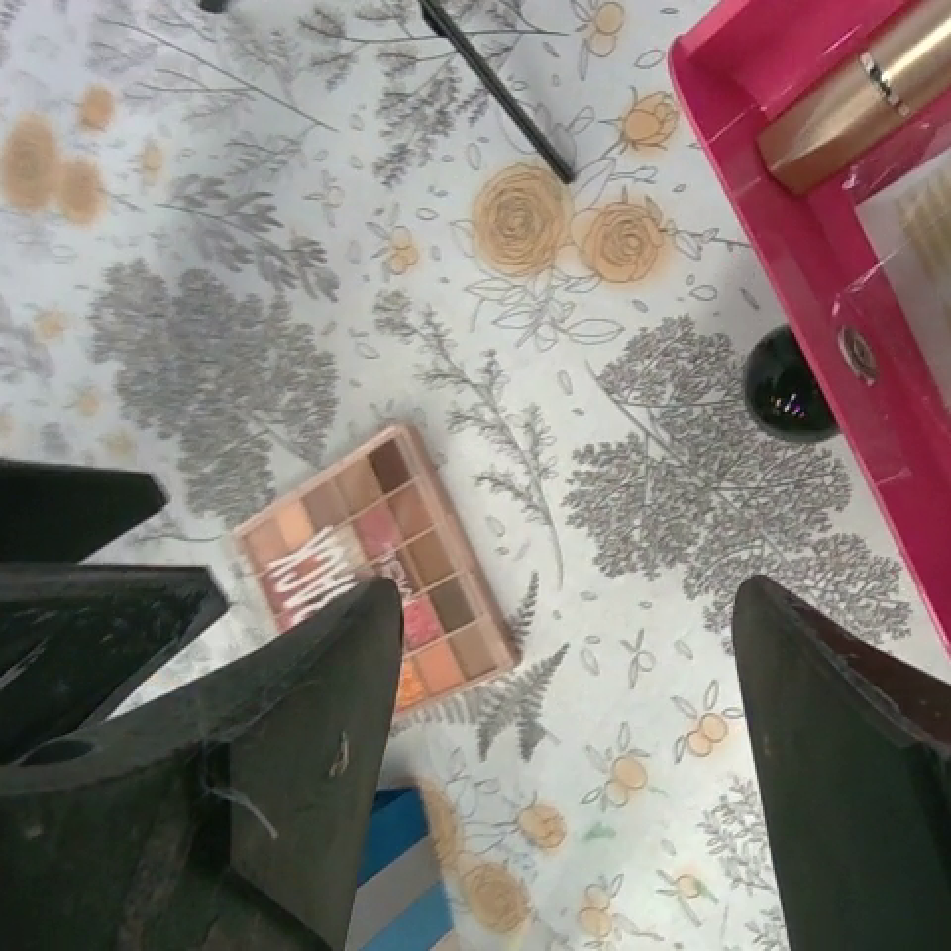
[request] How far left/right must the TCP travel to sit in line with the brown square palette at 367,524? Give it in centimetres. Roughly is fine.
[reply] 8 cm left
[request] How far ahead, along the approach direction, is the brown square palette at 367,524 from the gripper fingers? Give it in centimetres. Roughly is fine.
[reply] 12 cm
